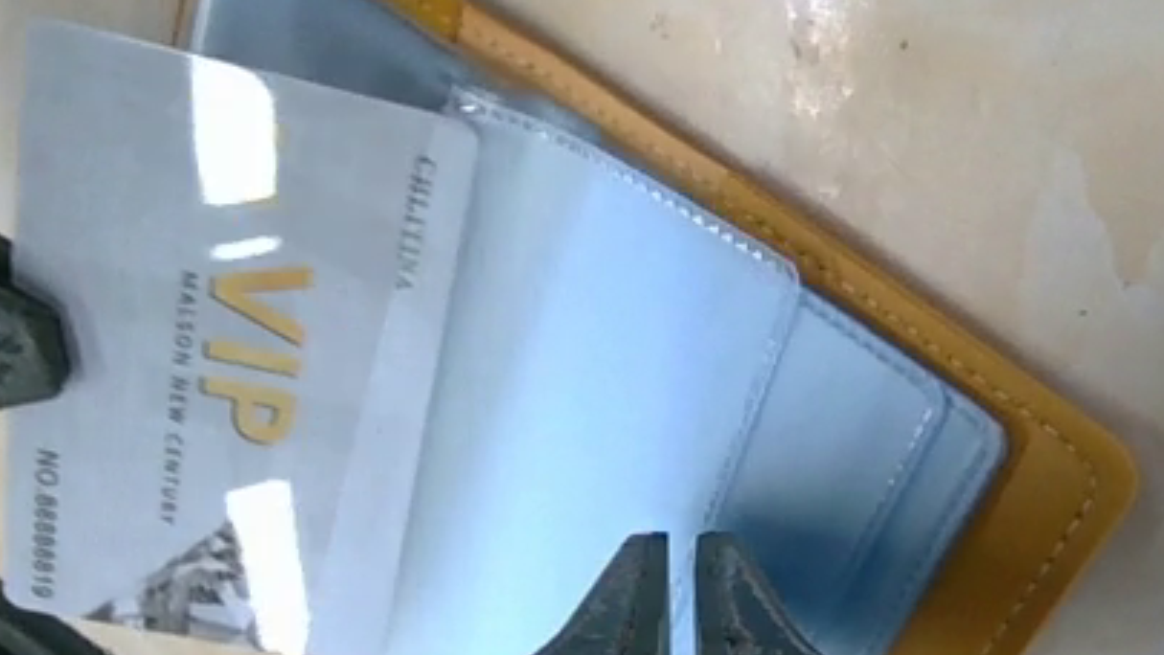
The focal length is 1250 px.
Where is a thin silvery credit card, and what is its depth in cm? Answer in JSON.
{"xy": [245, 202], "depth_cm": 15.5}
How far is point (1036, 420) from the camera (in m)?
0.129
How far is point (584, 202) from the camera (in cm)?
15.1
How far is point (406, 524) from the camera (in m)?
0.178
